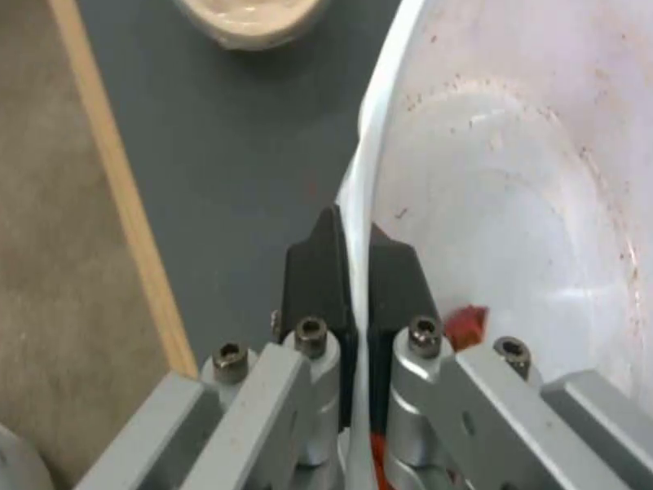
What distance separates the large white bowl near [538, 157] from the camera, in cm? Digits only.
18.7

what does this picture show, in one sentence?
a close-up of a gripper holding the edge of a messy whitish container over a dark grey tabletop.

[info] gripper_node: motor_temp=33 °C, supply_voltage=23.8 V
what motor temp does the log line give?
33 °c

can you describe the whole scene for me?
a gripper with black fingertips and grey metal links is pinching the rim of a whitish, translucent container that has reddish specks and a few red bits inside. it's over a dark grey surface with a light wooden edge, and part of a round, pale container shows at the top. a brownish floor is visible on the left.

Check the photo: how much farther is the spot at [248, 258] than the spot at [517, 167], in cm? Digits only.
9.6

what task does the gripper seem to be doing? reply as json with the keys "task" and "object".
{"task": "gripping the container by its rim, maybe to lift, move or tip it", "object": "whitish translucent container with red bits inside"}

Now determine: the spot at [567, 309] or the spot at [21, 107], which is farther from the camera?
spot at [21, 107]

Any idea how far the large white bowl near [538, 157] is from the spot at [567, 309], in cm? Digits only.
5.5

